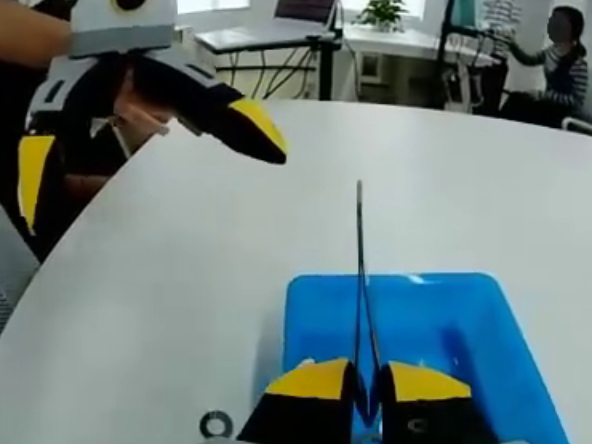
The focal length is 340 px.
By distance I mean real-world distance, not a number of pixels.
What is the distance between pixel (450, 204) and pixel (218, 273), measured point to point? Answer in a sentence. Between pixel (450, 204) and pixel (218, 273), the distance is 24.5 cm.
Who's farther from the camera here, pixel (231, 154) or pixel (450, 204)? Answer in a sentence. For pixel (231, 154) versus pixel (450, 204), the deeper object is pixel (231, 154).
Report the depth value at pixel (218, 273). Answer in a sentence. Seen from the camera, pixel (218, 273) lies at a depth of 26.1 cm.
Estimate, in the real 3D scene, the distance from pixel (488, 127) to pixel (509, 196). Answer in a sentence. The distance of pixel (488, 127) from pixel (509, 196) is about 27.6 cm.
